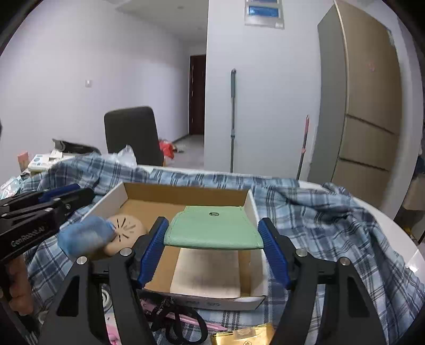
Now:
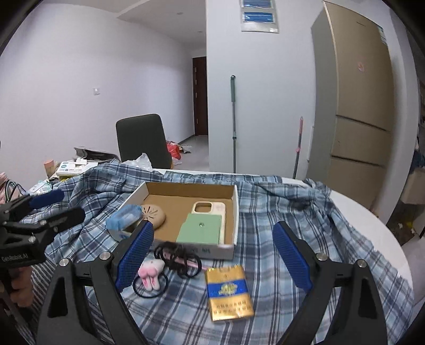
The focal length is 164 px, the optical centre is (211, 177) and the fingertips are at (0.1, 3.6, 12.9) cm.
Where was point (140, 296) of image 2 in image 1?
out of view
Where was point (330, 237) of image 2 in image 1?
[374, 259]
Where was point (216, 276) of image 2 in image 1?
[231, 344]
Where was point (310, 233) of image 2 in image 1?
[349, 256]
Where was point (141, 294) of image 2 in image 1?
out of view
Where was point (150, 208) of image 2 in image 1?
[125, 222]
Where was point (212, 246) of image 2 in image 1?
[225, 300]
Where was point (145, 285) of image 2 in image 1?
out of view
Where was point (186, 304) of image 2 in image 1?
out of view
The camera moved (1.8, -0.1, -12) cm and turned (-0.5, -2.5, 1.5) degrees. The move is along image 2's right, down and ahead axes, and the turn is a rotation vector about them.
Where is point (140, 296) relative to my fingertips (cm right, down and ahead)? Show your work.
In image 1: out of view, so can't triangulate
Estimated depth ≈ 17.1 cm
Right of the camera ≈ -10.1 cm
Down from the camera ≈ 17.0 cm
From the fingertips = (right, down, depth) − fingertips = (-10.1, 17.0, 17.1) − (0.1, 3.6, 12.9) = (-10.2, 13.4, 4.2) cm
Between the fingers? no
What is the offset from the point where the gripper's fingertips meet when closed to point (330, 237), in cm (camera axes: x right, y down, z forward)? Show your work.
In image 1: (374, 259)
Lens distortion: too large to triangulate
Estimated depth ≈ 22.8 cm
Right of the camera ≈ 21.9 cm
Down from the camera ≈ 11.0 cm
From the fingertips = (right, down, depth) − fingertips = (21.9, 11.0, 22.8) − (0.1, 3.6, 12.9) = (21.8, 7.4, 9.9) cm
Between the fingers? no
